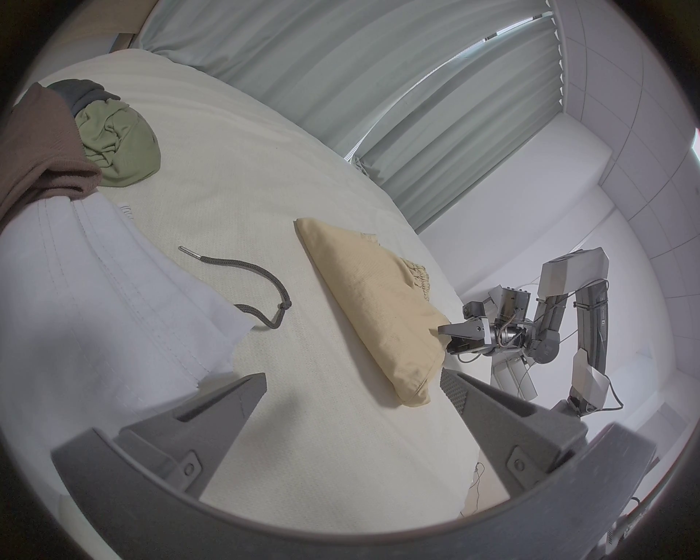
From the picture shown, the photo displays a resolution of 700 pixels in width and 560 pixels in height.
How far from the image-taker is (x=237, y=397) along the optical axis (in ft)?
0.214

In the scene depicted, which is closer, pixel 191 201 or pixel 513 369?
pixel 191 201

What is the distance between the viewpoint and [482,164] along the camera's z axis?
150.0 cm

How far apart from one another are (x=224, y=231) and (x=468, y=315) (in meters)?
0.400

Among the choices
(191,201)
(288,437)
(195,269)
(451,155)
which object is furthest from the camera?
(451,155)

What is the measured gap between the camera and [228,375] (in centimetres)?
9.7

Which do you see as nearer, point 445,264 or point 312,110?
point 312,110

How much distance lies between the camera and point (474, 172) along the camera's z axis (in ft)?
5.169

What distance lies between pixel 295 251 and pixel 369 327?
0.393ft

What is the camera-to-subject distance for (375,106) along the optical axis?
2.917ft

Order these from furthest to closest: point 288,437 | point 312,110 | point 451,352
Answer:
point 312,110, point 451,352, point 288,437

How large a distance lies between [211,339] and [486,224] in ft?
8.174

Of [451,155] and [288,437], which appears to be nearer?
[288,437]

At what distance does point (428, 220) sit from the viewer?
2079 millimetres

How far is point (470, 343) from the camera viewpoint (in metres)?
0.289

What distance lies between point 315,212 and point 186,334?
0.928 ft

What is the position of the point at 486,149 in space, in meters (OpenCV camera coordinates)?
(1.318, -1.264, 1.341)

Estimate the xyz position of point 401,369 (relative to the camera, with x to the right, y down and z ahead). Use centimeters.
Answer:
(5.0, 8.6, 16.8)

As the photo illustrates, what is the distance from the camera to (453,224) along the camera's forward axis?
1992 millimetres

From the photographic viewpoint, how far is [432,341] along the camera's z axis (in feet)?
0.759

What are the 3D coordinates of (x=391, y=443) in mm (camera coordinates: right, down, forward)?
(40, 157, 144)

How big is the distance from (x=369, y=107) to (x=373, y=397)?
1372 millimetres

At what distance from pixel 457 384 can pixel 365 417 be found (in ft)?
0.345
